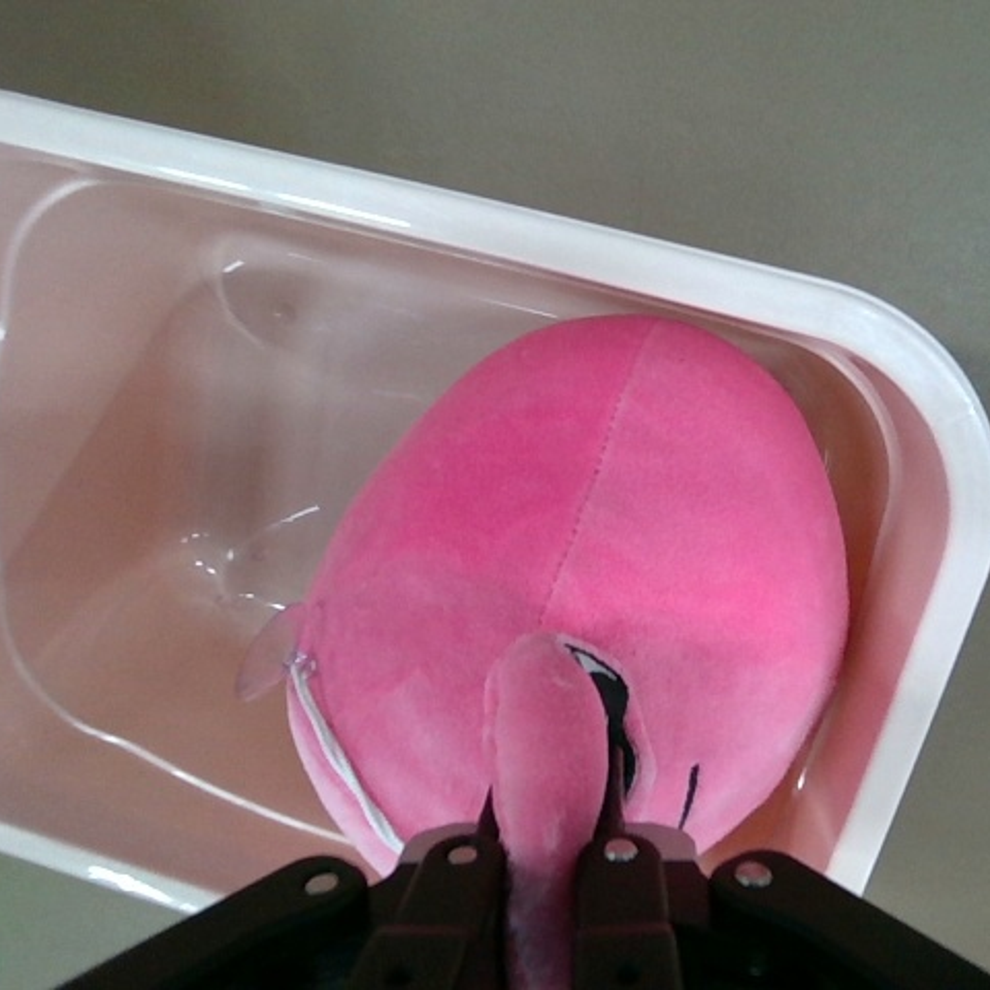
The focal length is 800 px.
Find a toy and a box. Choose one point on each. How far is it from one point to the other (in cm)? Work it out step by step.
Toy: pixel (592, 555), depth ≈ 17.7 cm
Box: pixel (203, 328), depth ≈ 34.6 cm
Difference across the image ≈ 19.5 cm
Depth difference = 34.6 − 17.7 = 16.9 cm
Distance = √(difference across the image² + depth difference²) = √(19.5² + 16.9²) = 25.8 cm
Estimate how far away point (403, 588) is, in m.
0.182
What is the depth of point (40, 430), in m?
0.292
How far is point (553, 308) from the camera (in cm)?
33.1
